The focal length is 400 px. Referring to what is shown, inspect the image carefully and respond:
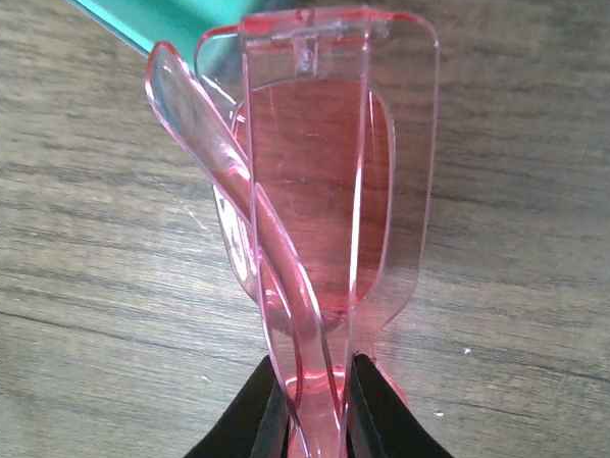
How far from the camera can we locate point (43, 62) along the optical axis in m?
0.11

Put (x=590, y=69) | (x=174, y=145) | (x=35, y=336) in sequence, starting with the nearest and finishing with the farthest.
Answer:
1. (x=590, y=69)
2. (x=174, y=145)
3. (x=35, y=336)

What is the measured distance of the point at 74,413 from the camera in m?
0.16

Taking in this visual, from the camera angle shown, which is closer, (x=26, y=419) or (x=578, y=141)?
(x=578, y=141)

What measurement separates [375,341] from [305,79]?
0.271ft

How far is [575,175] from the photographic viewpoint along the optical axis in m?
0.10

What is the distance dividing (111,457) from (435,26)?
201 mm

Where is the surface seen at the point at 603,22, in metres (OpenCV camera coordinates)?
(0.068, -0.047, 0.090)

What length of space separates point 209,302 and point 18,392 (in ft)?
0.33

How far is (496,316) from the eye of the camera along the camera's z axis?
119 mm

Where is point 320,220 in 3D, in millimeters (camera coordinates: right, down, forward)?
(5, -2, 116)

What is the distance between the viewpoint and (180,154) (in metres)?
0.12

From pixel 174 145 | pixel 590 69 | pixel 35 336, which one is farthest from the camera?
pixel 35 336

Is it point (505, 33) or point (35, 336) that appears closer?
point (505, 33)

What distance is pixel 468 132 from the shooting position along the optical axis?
0.10 meters

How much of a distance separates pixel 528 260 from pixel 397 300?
0.128 ft

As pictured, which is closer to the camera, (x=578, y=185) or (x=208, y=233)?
(x=578, y=185)

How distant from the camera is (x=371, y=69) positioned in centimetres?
10.1

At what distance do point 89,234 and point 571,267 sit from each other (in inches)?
5.84

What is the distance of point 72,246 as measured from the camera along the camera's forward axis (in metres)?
0.13

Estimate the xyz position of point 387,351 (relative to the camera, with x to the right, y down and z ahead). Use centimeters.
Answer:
(2.7, 4.0, 13.0)

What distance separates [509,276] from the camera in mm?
114

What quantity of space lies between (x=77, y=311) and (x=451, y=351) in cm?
13.1
